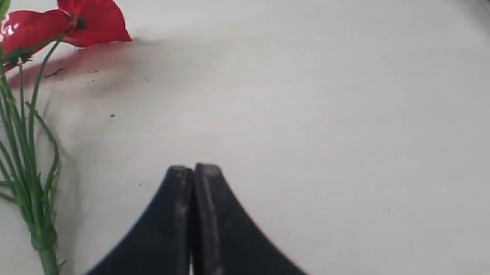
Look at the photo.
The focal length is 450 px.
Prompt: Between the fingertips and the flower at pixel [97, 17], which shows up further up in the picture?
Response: the flower at pixel [97, 17]

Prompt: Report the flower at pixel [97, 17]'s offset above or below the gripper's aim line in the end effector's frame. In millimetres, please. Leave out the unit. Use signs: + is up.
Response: -38

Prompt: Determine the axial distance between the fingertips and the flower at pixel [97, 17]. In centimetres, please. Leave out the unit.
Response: 37.9

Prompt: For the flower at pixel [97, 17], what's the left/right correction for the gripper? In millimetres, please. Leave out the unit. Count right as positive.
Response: -101

